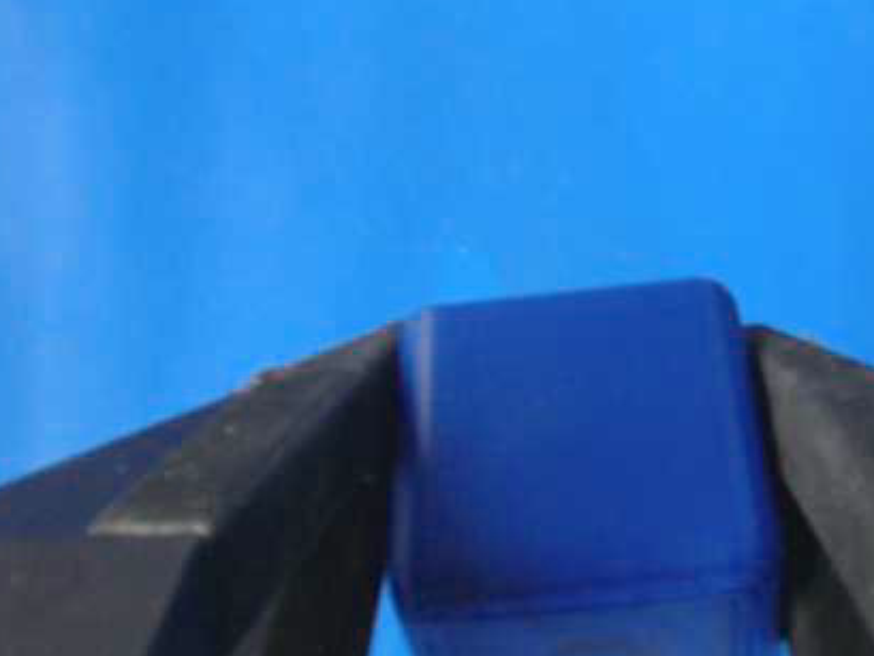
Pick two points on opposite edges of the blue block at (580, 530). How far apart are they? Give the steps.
Real size ≈ 3.6 cm
Opposite edges: (391, 551), (774, 510)
Size in the image = sqrt((774 - 391)^2 + (551 - 510)^2) = 385 px
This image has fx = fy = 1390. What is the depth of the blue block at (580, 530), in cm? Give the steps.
Distance = focal length * real size / size in the image = 1390 * 3.6 / 385 = 13.0 cm
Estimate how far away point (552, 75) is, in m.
0.290
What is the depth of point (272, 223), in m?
0.284
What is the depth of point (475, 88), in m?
0.289
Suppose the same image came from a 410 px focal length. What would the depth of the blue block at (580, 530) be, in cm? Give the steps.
Distance = focal length * real size / size in the image = 410 * 3.6 / 385 = 3.8 cm
